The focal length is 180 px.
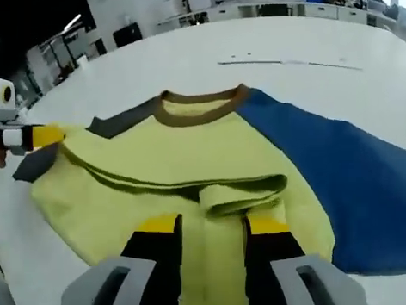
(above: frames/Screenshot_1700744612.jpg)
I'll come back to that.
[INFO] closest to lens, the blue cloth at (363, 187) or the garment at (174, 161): The blue cloth.
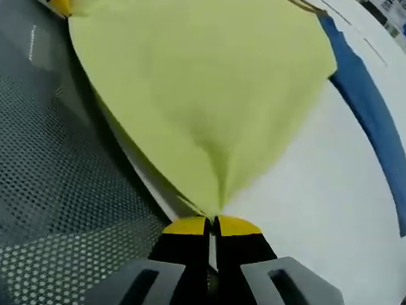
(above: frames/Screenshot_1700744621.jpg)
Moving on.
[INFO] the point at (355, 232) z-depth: 0.13 metres.
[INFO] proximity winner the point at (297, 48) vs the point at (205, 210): The point at (205, 210).
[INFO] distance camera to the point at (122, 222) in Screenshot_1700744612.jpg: 0.15 metres.
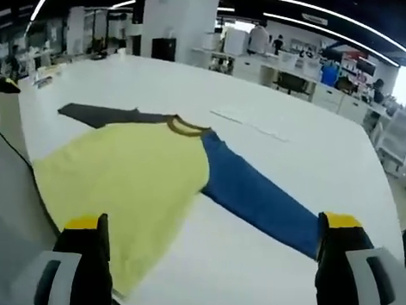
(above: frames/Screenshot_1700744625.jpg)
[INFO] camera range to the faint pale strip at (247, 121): 0.61 metres.
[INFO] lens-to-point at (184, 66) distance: 1.23 metres.
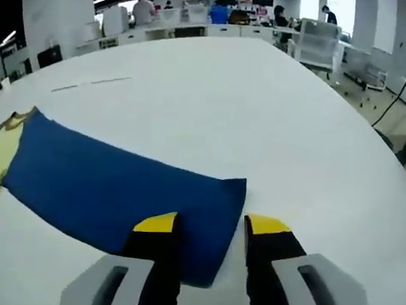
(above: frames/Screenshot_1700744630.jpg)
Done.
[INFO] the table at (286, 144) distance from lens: 0.18 metres.
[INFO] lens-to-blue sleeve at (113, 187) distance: 0.14 metres.
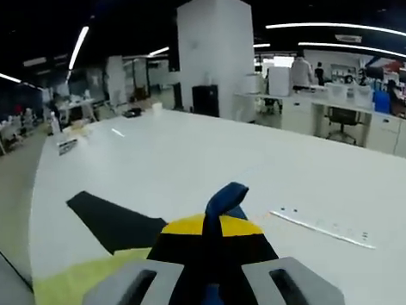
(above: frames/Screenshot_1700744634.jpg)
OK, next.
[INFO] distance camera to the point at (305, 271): 0.05 metres.
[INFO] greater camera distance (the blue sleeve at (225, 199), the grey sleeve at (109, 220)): The grey sleeve.
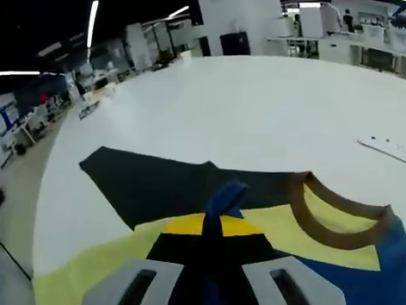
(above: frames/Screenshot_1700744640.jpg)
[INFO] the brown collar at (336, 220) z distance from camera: 0.15 metres.
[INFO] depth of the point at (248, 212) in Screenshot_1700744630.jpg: 0.12 metres.
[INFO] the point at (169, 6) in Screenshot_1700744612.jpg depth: 1.82 metres.
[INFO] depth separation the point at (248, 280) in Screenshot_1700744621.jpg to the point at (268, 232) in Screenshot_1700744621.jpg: 0.08 metres.
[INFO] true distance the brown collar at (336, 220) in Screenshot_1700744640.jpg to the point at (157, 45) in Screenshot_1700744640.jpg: 6.30 metres.
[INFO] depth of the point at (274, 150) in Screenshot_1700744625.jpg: 0.49 metres.
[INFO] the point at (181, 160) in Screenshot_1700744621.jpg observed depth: 0.13 metres.
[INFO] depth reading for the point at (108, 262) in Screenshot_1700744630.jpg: 0.06 metres.
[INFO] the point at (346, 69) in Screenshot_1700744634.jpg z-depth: 4.43 metres.
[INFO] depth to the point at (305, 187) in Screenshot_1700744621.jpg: 0.14 metres.
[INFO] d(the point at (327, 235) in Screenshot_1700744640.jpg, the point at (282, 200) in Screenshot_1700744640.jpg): 0.07 metres.
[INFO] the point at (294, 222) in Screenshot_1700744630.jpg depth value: 0.11 metres.
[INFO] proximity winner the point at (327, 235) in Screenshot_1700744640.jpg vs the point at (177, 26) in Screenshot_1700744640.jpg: The point at (327, 235) in Screenshot_1700744640.jpg.
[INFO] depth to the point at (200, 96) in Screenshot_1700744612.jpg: 0.25 metres.
